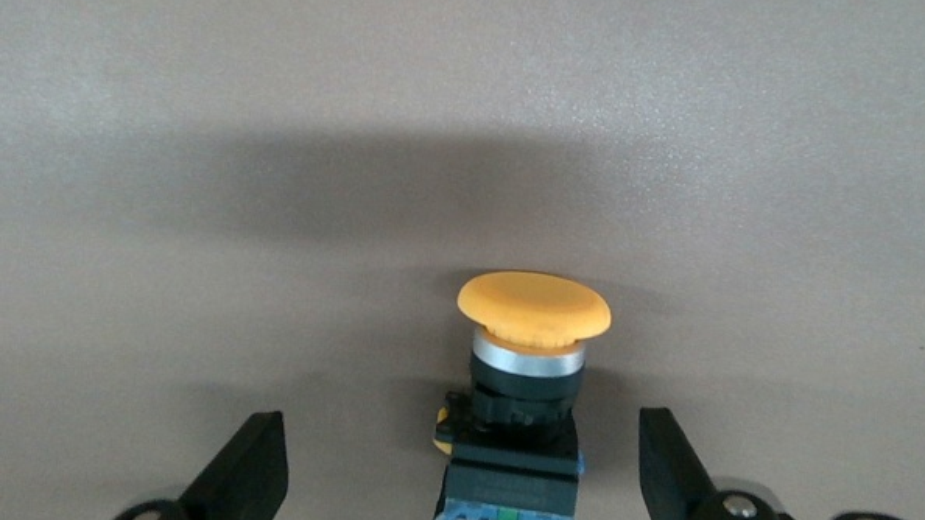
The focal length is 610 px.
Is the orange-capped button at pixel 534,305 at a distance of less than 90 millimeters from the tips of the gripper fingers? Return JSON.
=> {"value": true}
